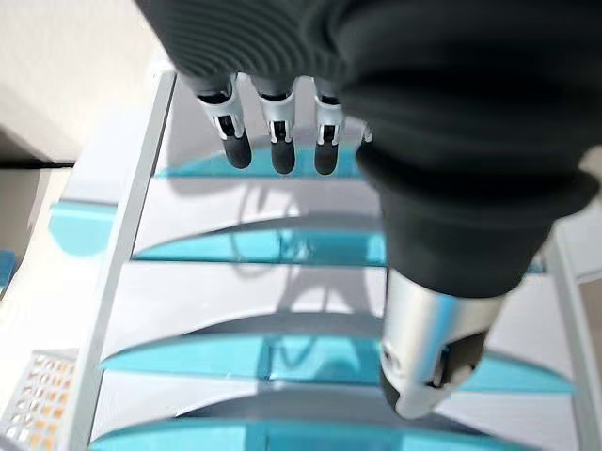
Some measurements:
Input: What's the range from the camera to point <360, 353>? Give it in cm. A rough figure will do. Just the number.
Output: 22
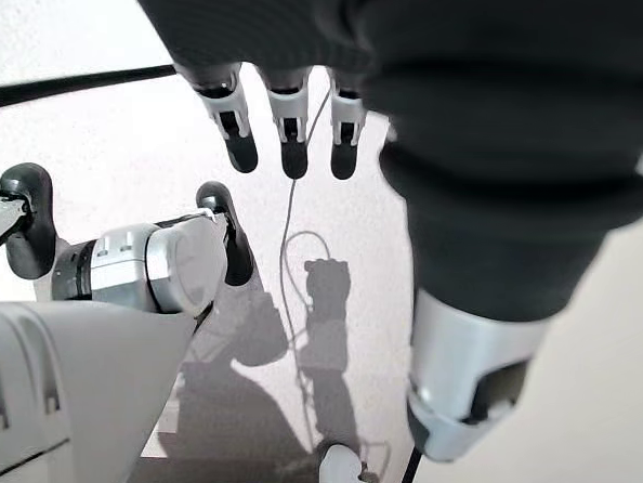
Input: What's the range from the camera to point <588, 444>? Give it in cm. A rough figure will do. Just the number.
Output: 43
